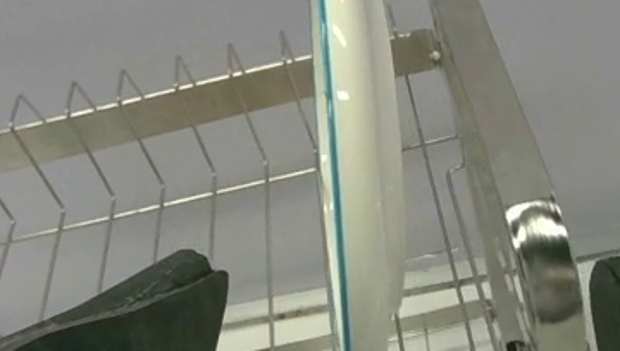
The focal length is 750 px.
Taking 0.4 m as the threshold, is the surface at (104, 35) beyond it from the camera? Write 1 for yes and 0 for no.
1
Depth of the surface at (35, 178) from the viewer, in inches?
About 25.6 in from the camera.
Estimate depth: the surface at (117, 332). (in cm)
Maybe 10.6 cm.
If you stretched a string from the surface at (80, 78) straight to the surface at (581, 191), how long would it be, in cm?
44.3 cm
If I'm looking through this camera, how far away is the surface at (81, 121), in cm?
About 43.9 cm from the camera.
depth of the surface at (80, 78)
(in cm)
Its depth is about 58.5 cm.
